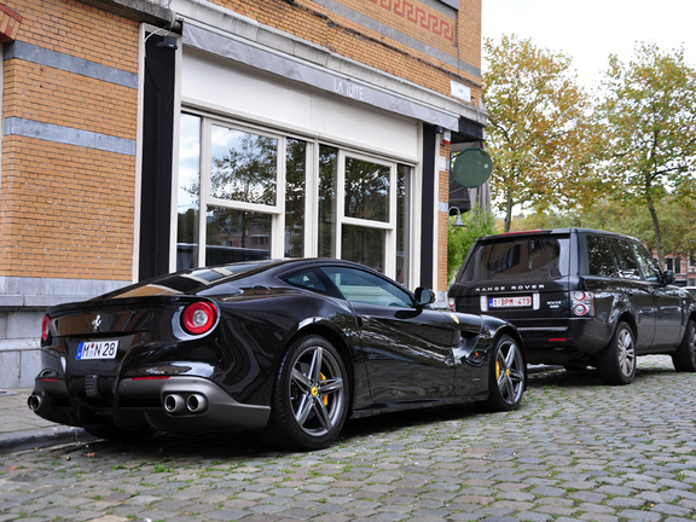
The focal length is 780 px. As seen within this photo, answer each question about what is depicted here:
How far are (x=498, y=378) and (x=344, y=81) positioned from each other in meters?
7.45

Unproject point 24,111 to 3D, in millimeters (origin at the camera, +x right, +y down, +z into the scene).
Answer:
(-3701, -1708, 8907)

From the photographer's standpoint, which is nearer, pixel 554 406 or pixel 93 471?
pixel 93 471

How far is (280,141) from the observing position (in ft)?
41.5

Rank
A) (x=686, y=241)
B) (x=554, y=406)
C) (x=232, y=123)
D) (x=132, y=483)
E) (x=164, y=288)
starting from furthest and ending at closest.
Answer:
1. (x=686, y=241)
2. (x=232, y=123)
3. (x=554, y=406)
4. (x=164, y=288)
5. (x=132, y=483)

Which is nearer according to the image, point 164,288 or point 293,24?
point 164,288

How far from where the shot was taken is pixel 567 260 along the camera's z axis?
919cm

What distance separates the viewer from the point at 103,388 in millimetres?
4861

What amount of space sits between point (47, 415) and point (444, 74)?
42.1ft

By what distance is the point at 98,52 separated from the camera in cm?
976

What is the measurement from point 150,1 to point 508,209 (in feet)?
90.0

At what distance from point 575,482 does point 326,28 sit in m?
10.5

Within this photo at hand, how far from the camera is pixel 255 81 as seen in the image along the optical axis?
12056 mm

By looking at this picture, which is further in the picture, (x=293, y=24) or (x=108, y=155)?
(x=293, y=24)

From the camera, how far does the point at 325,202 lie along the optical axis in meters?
13.7

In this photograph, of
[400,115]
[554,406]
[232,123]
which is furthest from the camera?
[400,115]

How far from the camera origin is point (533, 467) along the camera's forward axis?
472 centimetres

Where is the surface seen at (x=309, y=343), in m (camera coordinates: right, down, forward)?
(-0.26, 0.56, 5.28)

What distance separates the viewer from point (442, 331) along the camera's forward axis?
6706 millimetres

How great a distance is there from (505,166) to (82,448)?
3012 centimetres

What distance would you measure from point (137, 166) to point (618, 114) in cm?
2678

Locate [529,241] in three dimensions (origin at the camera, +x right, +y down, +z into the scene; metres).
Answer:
(2.21, -0.24, 9.55)

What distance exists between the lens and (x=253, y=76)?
472 inches
